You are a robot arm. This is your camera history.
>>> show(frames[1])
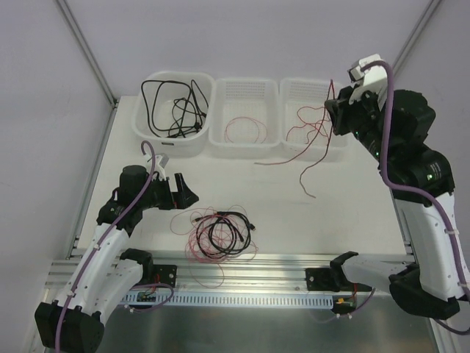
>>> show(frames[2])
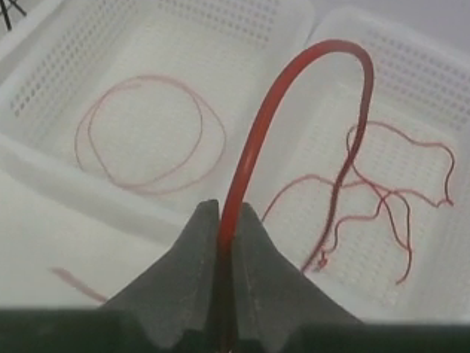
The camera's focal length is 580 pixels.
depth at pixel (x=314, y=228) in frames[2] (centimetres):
66.5
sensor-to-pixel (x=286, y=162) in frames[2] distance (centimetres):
70.0
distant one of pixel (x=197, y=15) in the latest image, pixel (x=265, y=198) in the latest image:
pixel (x=197, y=15) in the latest image
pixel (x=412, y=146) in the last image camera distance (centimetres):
73.9
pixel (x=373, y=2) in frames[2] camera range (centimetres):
69.3
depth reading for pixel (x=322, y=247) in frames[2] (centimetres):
65.3
